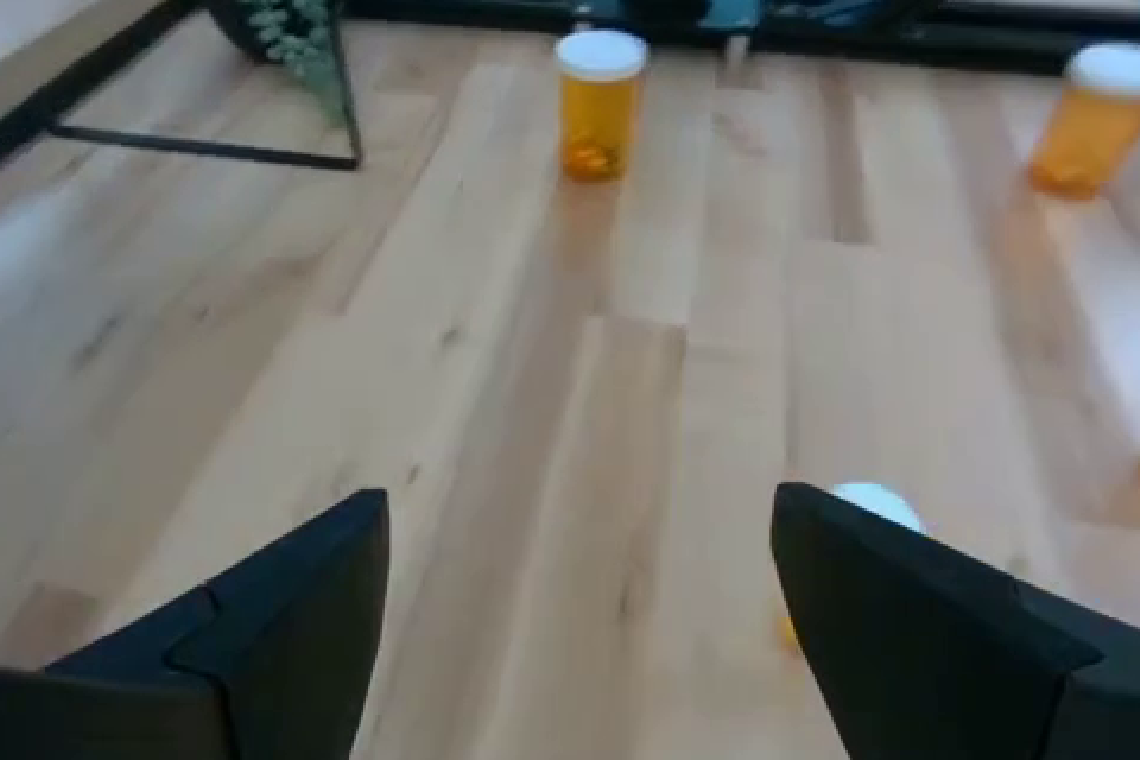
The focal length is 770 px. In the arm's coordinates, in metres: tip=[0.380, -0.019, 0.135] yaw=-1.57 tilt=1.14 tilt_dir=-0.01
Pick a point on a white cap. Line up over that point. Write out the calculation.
White cap: pixel (604, 55)
Where the gripper would land: below the picture
Gap right in the picture ≈ 0.040 m
Gap up in the picture ≈ 0.333 m
Picture right, in the arm's axes = (cos(yaw), sin(yaw)) = (cos(-1.57), sin(-1.57)) = (0.001, -1.000)
Picture up, in the arm's axes = (-sin(yaw), cos(yaw)) = (1.000, 0.001)
Move = gap right * picture right + gap up * picture up = 0.040 * (0.001, -1.000) + 0.333 * (1.000, 0.001) = (0.333, -0.040) m
Target = tip + move = (0.380, -0.019) + (0.333, -0.040) = (0.713, -0.059) m
Distance to move = sqrt(0.333^2 + (-0.040)^2) = 0.335 m
Lined up before the move (within 0.02 m)? 0.335 >= 0.02, so no
